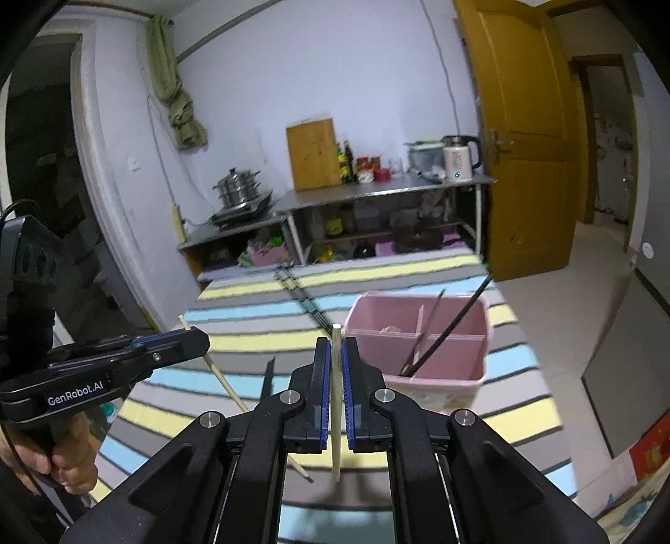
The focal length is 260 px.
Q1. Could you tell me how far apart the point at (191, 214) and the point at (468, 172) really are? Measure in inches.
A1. roughly 66.7 in

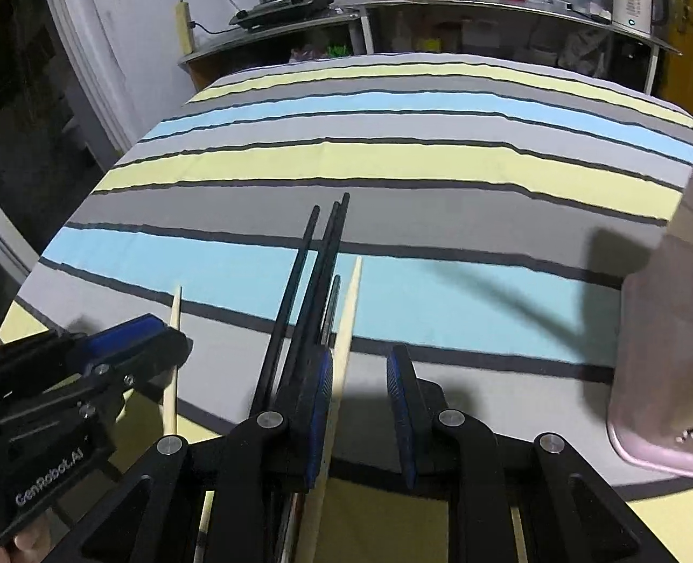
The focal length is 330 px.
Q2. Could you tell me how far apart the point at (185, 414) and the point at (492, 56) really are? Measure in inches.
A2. roughly 57.7 in

